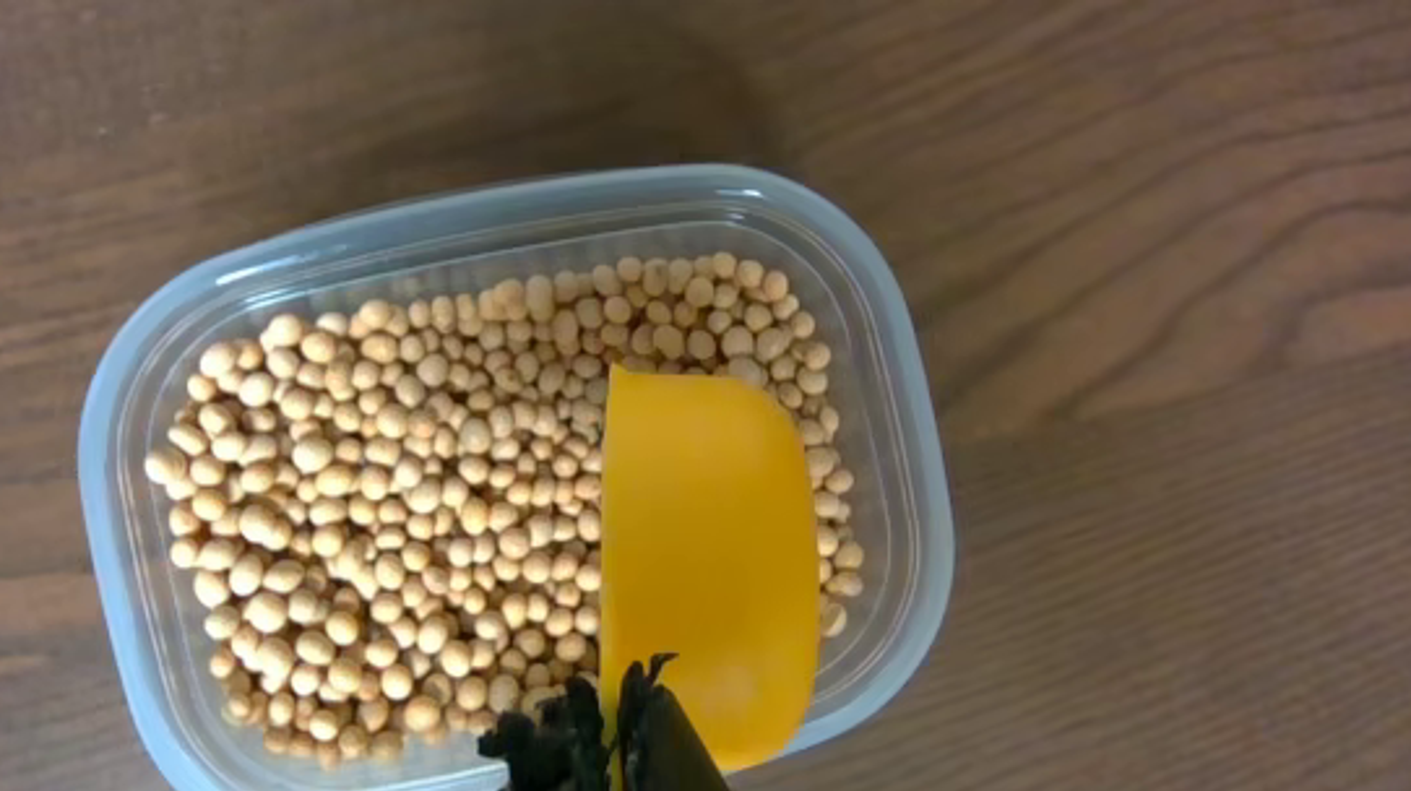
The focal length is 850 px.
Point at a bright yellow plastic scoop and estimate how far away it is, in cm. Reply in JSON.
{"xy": [709, 519], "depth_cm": 11.3}
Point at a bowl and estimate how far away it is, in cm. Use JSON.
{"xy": [436, 245], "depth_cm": 16.3}
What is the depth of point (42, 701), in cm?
22.0
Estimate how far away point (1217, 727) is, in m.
0.25
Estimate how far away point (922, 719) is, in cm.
24.0
